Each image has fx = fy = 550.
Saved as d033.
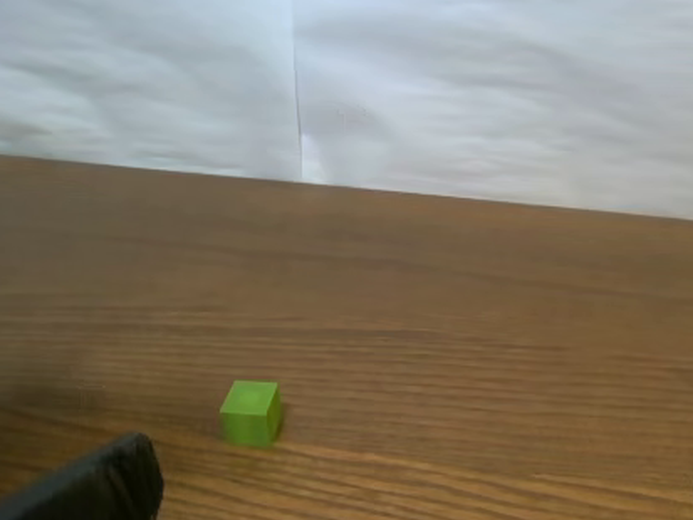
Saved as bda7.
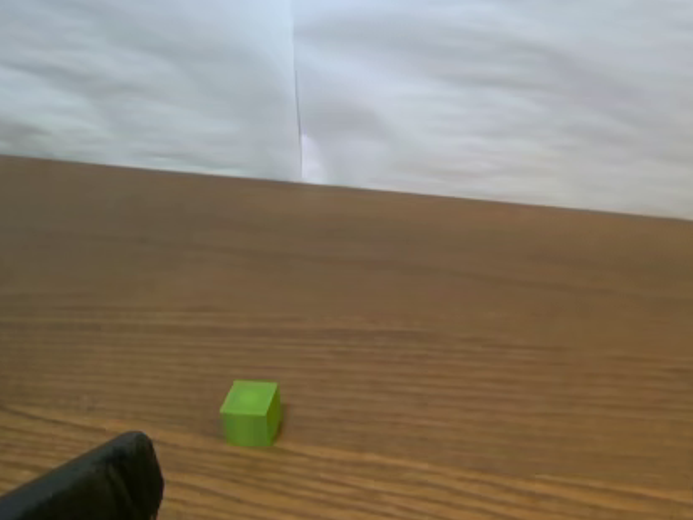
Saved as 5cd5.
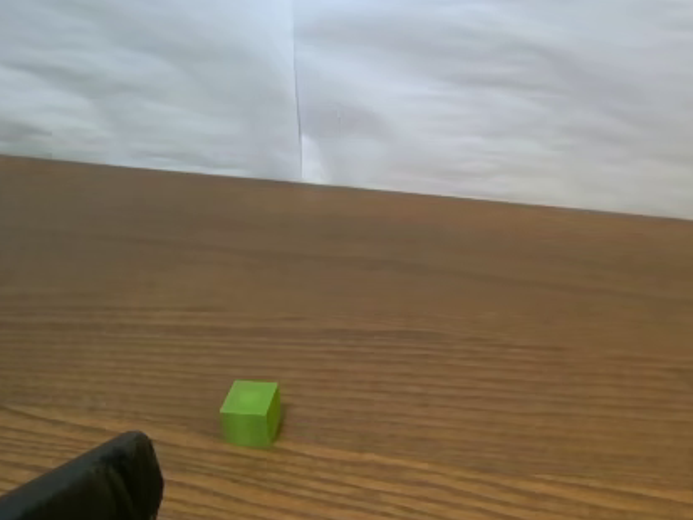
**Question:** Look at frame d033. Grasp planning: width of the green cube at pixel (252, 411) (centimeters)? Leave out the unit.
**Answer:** 3.3

